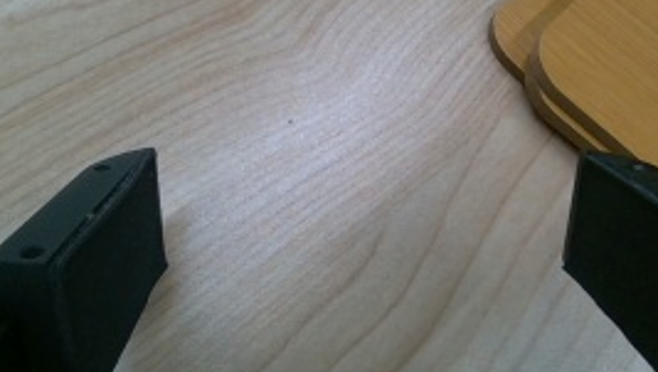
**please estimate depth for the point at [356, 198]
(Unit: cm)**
That's 12.1 centimeters.

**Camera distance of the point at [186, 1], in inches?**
The depth is 5.2 inches.

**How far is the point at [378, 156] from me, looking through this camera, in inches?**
It's roughly 4.9 inches from the lens.

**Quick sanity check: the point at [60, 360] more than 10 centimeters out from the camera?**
no

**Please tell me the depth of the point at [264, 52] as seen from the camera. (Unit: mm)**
130 millimeters.

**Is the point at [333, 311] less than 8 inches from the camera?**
yes

